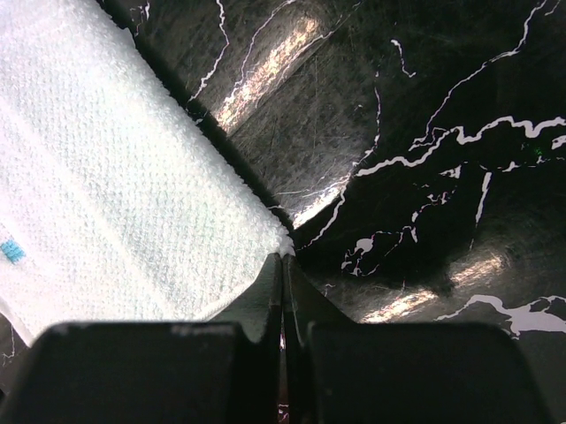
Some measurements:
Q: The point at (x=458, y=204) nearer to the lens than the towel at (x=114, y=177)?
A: yes
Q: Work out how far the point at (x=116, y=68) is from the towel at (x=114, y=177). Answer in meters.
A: approx. 0.050 m
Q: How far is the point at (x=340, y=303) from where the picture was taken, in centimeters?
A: approx. 15.0 cm
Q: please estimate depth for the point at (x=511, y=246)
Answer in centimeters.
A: approx. 11.5 cm
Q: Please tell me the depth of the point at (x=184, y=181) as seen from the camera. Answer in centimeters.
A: approx. 15.5 cm
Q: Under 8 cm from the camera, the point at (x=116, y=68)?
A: no
